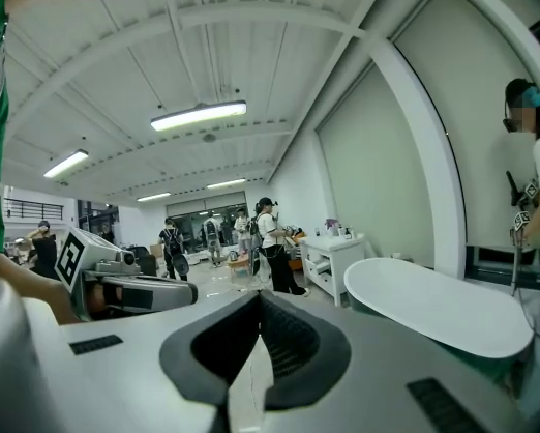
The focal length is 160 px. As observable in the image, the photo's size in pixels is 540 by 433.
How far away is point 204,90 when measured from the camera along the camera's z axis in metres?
1.540

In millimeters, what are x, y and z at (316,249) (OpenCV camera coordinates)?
(602, 426, 1980)

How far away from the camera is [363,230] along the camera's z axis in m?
1.917

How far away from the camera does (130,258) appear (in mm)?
165

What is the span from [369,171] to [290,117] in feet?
5.712

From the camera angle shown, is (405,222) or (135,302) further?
(405,222)

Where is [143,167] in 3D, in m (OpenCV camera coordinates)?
(-2.953, -1.153, 2.922)

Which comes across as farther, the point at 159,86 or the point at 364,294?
the point at 159,86

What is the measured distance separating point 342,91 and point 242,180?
3.351 metres

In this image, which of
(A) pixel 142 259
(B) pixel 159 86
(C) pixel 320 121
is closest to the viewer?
(B) pixel 159 86

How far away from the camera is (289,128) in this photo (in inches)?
105.35

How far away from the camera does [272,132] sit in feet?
8.623

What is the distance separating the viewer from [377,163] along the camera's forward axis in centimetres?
150.6

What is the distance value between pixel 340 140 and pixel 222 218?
3565 millimetres

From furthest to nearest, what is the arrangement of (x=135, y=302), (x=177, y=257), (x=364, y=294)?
(x=177, y=257) → (x=364, y=294) → (x=135, y=302)

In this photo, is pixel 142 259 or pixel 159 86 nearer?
pixel 159 86

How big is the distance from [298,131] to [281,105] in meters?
0.789

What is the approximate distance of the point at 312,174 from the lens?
269.0 cm

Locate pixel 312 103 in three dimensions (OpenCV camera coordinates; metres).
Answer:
(0.632, -1.626, 1.918)

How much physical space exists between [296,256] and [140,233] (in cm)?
459.4

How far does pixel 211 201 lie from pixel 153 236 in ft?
6.883

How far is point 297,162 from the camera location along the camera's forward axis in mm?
3218

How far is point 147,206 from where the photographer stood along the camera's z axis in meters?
4.003
